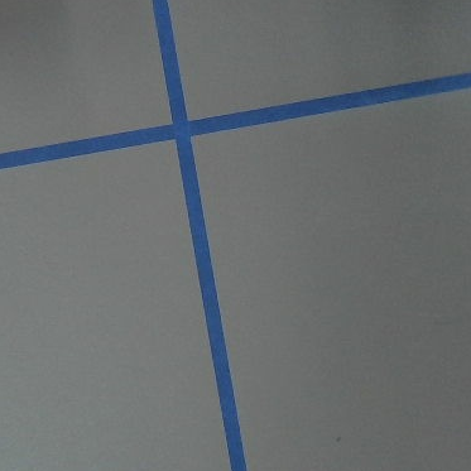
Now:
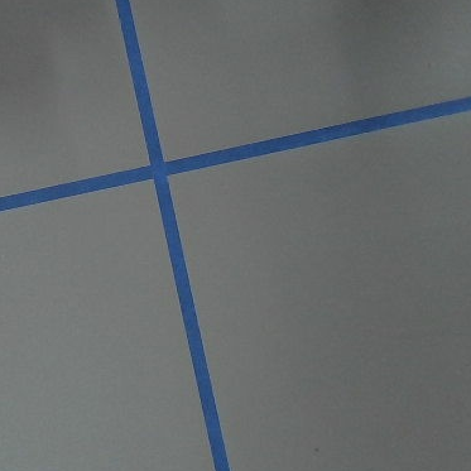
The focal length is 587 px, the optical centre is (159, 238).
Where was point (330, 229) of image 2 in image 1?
[367, 203]
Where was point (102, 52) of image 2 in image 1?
out of view
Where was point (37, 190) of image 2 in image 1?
[44, 146]
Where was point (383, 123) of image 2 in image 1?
[433, 87]
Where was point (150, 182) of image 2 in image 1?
[172, 143]
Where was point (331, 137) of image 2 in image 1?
[375, 100]
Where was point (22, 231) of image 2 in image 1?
[26, 192]
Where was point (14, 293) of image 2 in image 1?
[16, 261]
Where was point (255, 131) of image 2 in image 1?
[291, 91]
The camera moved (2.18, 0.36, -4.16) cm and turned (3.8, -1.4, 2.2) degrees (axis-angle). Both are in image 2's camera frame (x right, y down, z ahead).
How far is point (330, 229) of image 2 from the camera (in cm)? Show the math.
In image 1: (367, 203)
Lens distortion: small
With the camera's turn undone = (367, 203) rotated by (-3.8, 1.4, -2.2) degrees = (382, 234)
Disparity in x = 382 - 330 = 52 px
Pixels from centre = 382 - 159 = 223 px
Depth = (focal length * move right - pixels from centre * move ahead) / disparity = (587 * 2.18 - 223 * (-4.16)) / 52 = (1279.66 - (-927.68)) / 52 = 2207.34 / 52 = 42.4 cm
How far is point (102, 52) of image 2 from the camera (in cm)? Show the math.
In image 1: out of view, so can't triangulate
Depth by eye ~ 42.7 cm
